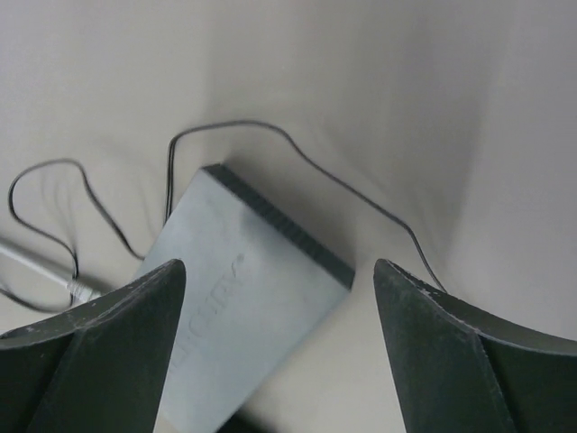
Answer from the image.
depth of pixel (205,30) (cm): 19.2
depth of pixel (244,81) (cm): 19.2
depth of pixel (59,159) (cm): 24.1
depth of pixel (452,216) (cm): 17.9
